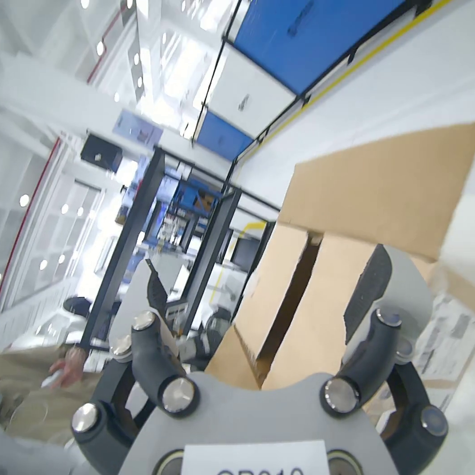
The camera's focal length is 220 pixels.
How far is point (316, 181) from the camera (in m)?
0.35
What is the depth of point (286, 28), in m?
1.82
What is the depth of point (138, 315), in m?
0.08
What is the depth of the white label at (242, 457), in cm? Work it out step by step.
Physical size ≈ 3.1 cm
Endpoints: (183, 457), (326, 457)
Apparent size = 326 - 183 = 143 px
Depth = focal length · physical size / apparent size = 220 · 3.1 / 143 = 4.8 cm
